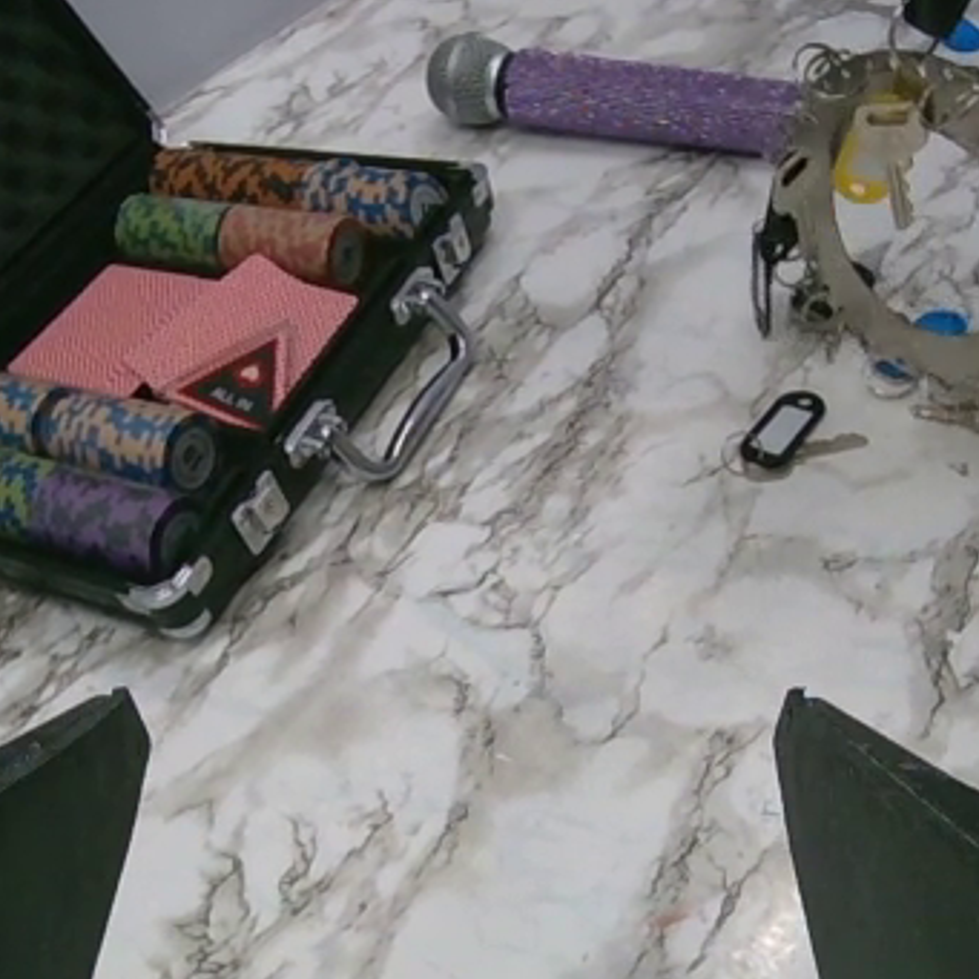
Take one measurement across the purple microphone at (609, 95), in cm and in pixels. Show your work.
Real size ≈ 4.1 cm
Edge pixels: (603, 138), (615, 61)
Apparent size = √((615 − 603)² + (138 − 61)²) = 78 px
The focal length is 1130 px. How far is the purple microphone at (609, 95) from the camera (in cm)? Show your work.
Distance = focal length × real size ÷ apparent size = 1130 × 4.1 ÷ 78 = 59.4 cm
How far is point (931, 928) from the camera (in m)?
0.10
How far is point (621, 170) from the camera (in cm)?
62.2
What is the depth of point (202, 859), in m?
0.40
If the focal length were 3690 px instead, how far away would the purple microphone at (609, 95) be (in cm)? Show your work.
Distance = focal length × real size ÷ apparent size = 3690 × 4.1 ÷ 78 = 194.0 cm
